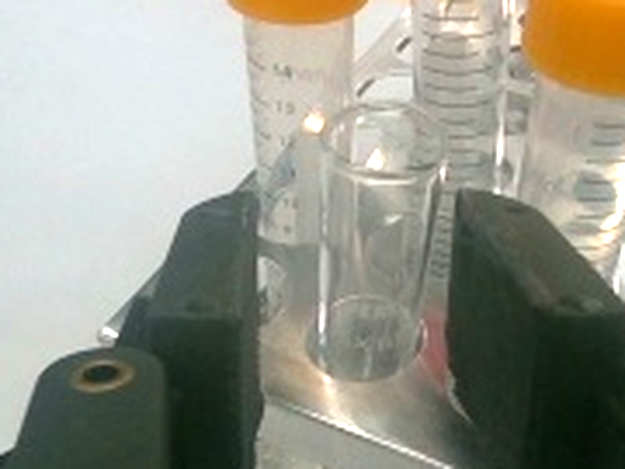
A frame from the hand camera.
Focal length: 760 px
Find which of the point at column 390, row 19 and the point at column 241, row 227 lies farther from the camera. The point at column 390, row 19.
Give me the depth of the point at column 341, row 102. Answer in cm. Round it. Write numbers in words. Eleven centimetres.
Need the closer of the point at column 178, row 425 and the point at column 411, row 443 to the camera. The point at column 178, row 425.
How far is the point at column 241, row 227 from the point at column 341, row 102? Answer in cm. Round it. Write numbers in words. Three centimetres.
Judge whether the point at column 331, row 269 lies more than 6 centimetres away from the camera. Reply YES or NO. YES.
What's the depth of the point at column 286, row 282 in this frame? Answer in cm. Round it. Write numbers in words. Twelve centimetres.
